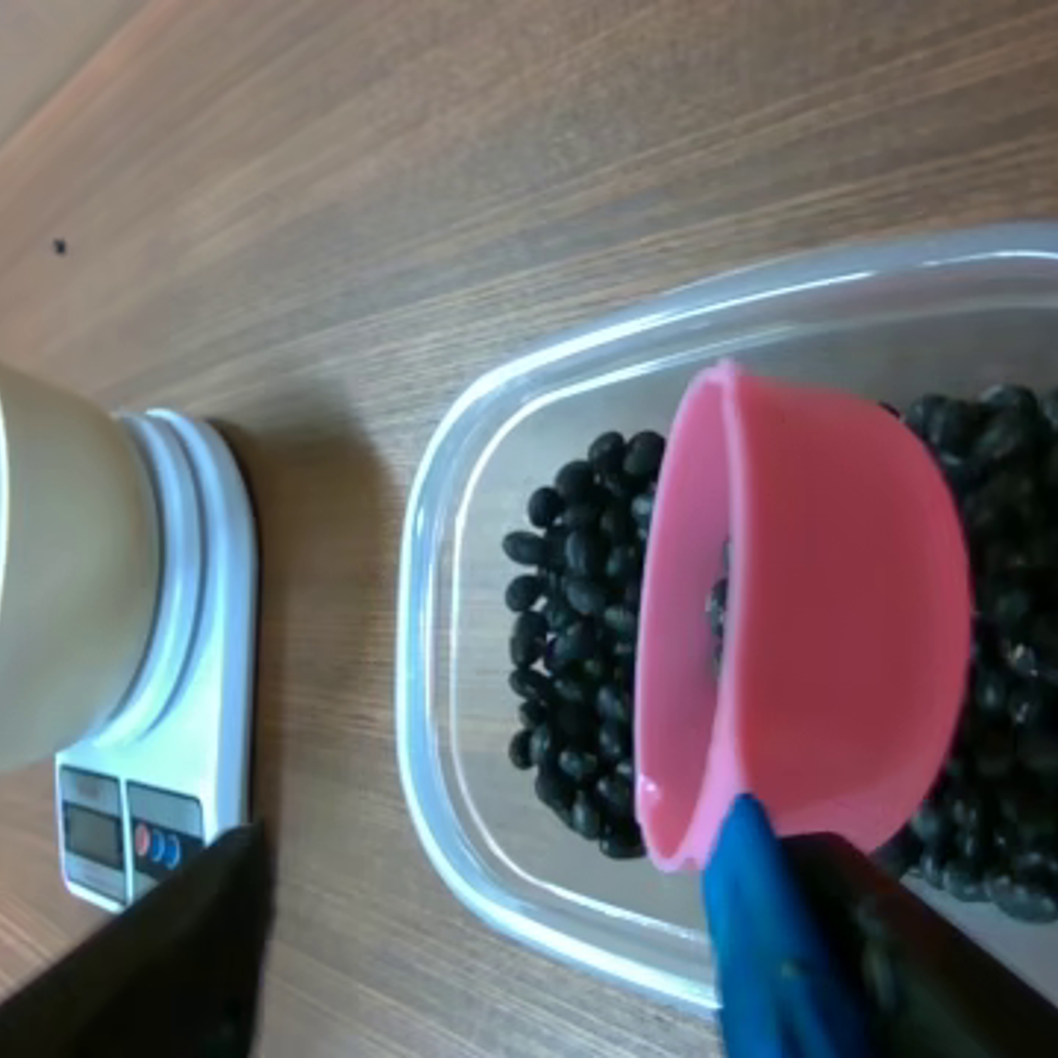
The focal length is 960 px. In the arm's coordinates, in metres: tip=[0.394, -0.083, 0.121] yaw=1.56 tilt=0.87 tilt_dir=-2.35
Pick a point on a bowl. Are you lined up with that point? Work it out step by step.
Bowl: pixel (1012, 304)
Spot straight below the gripper: (912, 779)
Offset right in the image ~ 0.031 m
Offset up in the image ~ 0.071 m
Image right, in the arm's axes = (cos(yaw), sin(yaw)) = (cos(1.56), sin(1.56)) = (0.011, 1.000)
Image up, in the arm's axes = (-sin(yaw), cos(yaw)) = (-1.000, 0.011)
Move = offset right * image right + offset up * image up = 0.031 * (0.011, 1.000) + 0.071 * (-1.000, 0.011) = (-0.071, 0.032) m
Goal = tip + move = (0.394, -0.083) + (-0.071, 0.032) = (0.323, -0.051) m
Length of the move = sqrt((-0.071)**2 + 0.032**2) = 0.078 m
Lined up (within 0.02 m)? 0.078 >= 0.02, so no
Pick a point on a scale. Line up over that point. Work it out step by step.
Scale: pixel (151, 777)
Spot straight below the gripper: (912, 779)
Offset right in the image ~ -0.314 m
Offset up in the image ~ -0.027 m
Image right, in the arm's axes = (cos(yaw), sin(yaw)) = (cos(1.56), sin(1.56)) = (0.011, 1.000)
Image up, in the arm's axes = (-sin(yaw), cos(yaw)) = (-1.000, 0.011)
Move = offset right * image right + offset up * image up = -0.314 * (0.011, 1.000) + (-0.027) * (-1.000, 0.011) = (0.024, -0.314) m
Goal = tip + move = (0.394, -0.083) + (0.024, -0.314) = (0.418, -0.397) m
Length of the move = sqrt(0.024**2 + (-0.314)**2) = 0.315 m
Lined up before moving (within 0.02 m)? 0.315 >= 0.02, so no
